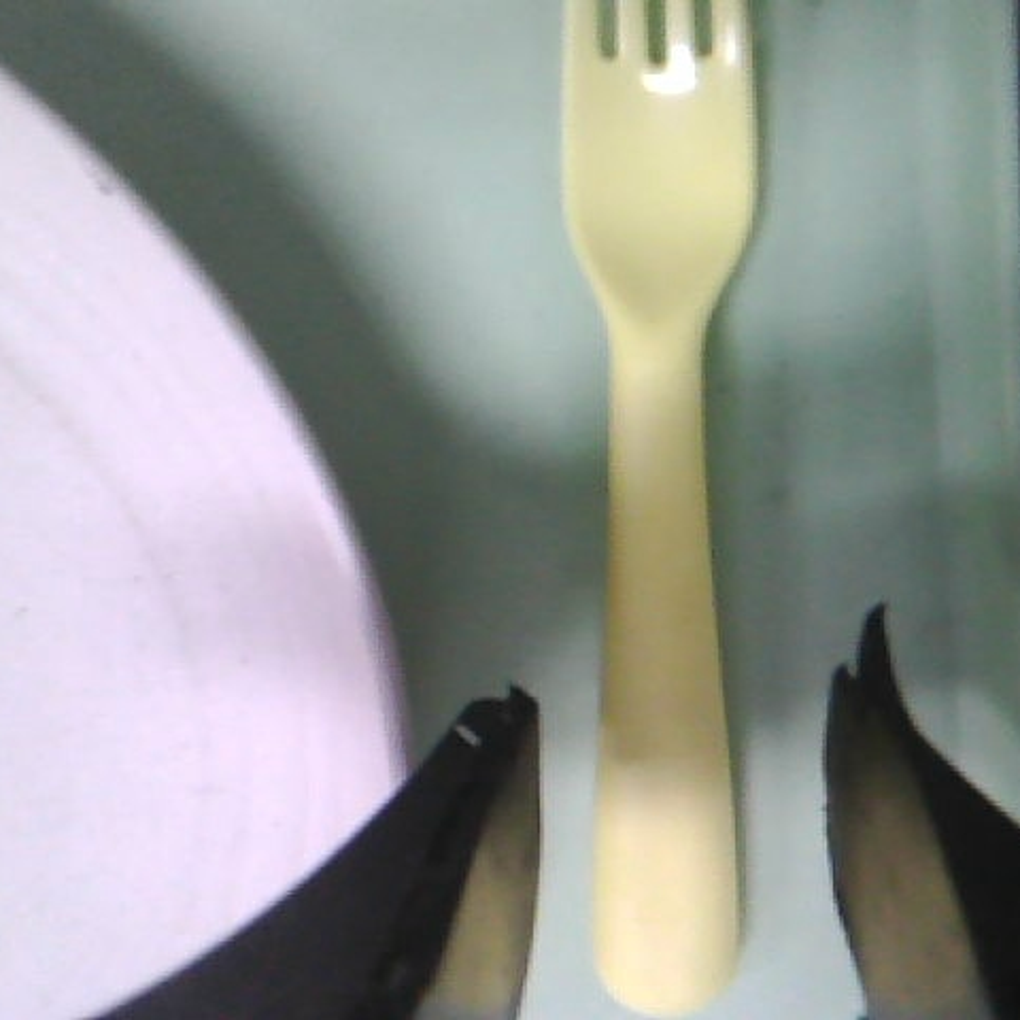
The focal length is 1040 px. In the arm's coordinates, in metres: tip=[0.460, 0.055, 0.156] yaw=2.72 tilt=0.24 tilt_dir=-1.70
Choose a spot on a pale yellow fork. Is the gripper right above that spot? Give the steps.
Pale yellow fork: pixel (657, 137)
Where the gripper would land: (692, 691)
Offset right in the image ≈ -0.003 m
Offset up in the image ≈ 0.073 m
Image right, in the arm's axes = (cos(yaw), sin(yaw)) = (cos(2.72), sin(2.72)) = (-0.912, 0.409)
Image up, in the arm's axes = (-sin(yaw), cos(yaw)) = (-0.409, -0.912)
Move = offset right × image right + offset up × image up = -0.003 × (-0.912, 0.409) + 0.073 × (-0.409, -0.912) = (-0.027, -0.068) m
Goal = tip + move = (0.460, 0.055) + (-0.027, -0.068) = (0.433, -0.013) m
Distance to move = √((-0.027)² + (-0.068)²) = 0.073 m
Lined up (within 0.02 m)? 0.073 ≥ 0.02, so no
